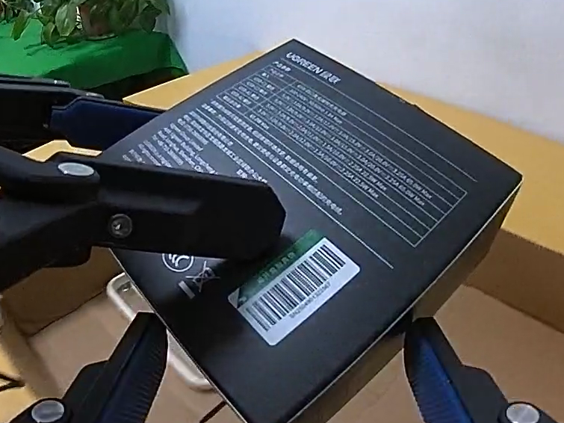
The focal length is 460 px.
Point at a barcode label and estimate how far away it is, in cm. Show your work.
Position in the image: (296, 289)
Edge pixels: (249, 324), (338, 248)
Span in the image = √((338 − 249)² + (324 − 248)²) = 117 px
Physical span ≈ 2.7 cm
Depth = focal length × physical span ÷ span in the image = 460 × 2.7 ÷ 117 = 10.6 cm
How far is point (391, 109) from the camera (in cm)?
13.1
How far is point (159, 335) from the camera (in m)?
0.105
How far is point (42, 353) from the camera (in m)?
0.342
